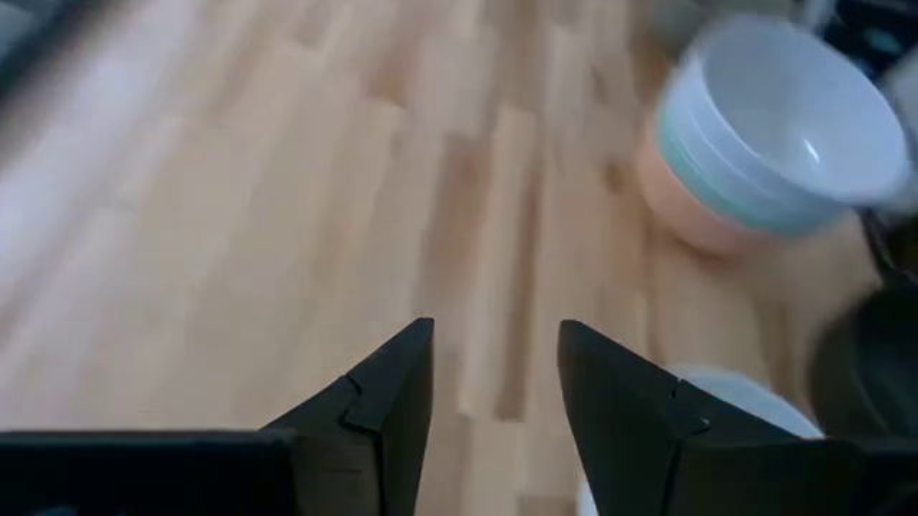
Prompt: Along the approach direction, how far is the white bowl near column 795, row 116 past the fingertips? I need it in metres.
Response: Approx. 0.281 m.

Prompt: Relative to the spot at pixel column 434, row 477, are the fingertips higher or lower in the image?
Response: Higher.

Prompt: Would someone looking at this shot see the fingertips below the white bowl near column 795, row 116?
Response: Yes.

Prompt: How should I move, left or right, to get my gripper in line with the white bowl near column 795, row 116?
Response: Right.

